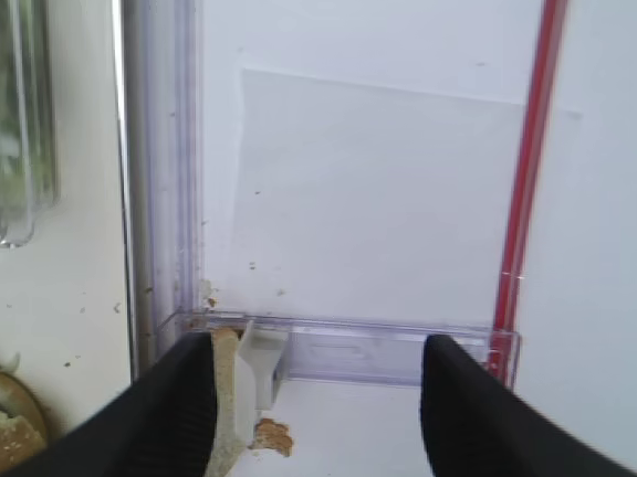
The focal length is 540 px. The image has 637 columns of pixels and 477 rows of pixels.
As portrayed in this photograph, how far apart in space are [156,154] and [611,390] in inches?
10.26

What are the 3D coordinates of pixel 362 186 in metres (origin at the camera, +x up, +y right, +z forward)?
(0.026, 0.021, 0.263)

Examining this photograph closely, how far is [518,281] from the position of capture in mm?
270

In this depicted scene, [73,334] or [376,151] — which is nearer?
[376,151]

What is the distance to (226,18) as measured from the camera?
9.66 inches

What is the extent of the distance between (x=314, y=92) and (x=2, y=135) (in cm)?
14.1

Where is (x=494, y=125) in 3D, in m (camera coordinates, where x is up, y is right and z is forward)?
(0.052, 0.081, 0.249)

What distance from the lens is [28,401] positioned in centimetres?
30.5

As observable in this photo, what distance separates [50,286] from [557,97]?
0.271 m

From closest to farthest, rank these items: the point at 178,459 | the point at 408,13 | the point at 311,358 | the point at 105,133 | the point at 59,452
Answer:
the point at 59,452
the point at 178,459
the point at 408,13
the point at 105,133
the point at 311,358

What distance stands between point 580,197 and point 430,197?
69 millimetres

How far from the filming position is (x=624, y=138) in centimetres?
24.6

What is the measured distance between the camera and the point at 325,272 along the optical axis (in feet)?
0.910

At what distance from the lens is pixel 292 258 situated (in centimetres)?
27.7

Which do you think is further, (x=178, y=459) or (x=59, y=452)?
(x=178, y=459)

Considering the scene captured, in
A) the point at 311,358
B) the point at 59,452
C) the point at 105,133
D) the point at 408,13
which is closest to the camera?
the point at 59,452

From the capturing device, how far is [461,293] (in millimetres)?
274

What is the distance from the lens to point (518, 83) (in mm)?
243

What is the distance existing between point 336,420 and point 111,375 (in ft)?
0.419

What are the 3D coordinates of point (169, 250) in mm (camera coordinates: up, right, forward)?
(-6, -77, 282)

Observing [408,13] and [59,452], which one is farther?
[408,13]

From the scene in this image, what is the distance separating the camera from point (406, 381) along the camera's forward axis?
291 mm

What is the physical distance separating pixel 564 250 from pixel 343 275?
0.108 meters
